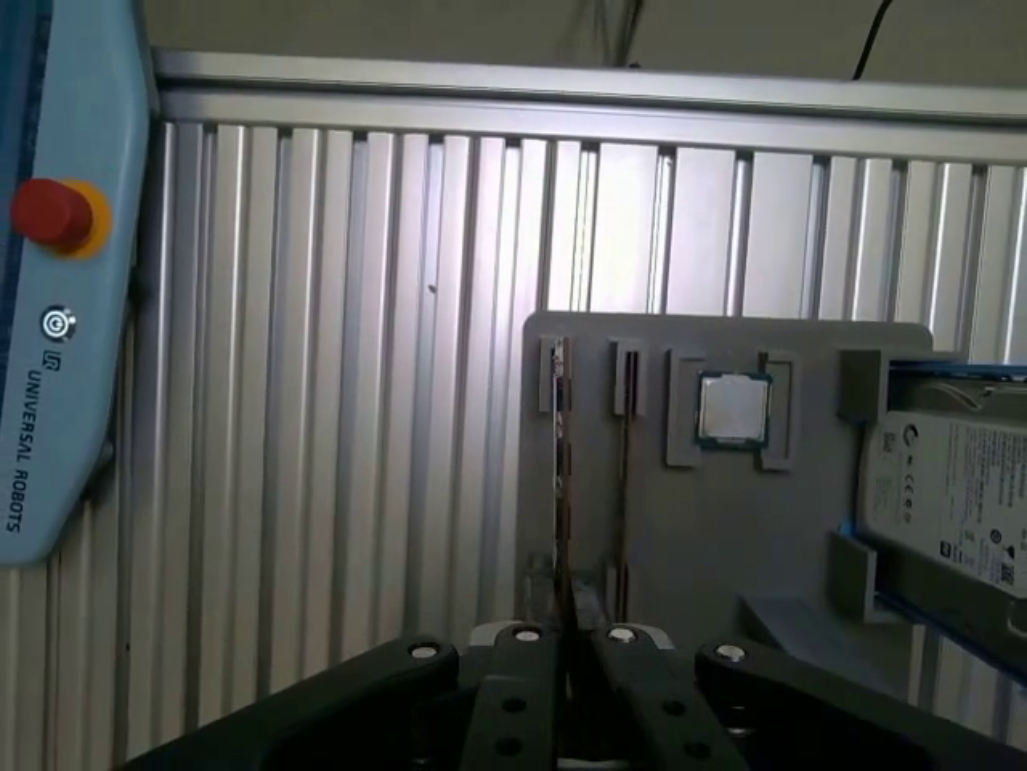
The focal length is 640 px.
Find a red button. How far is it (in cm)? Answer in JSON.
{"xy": [52, 212], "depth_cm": 27.4}
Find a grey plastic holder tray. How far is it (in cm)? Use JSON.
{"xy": [729, 526], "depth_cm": 32.4}
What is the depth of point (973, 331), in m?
0.320
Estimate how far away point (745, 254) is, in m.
0.322
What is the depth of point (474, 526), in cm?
33.3
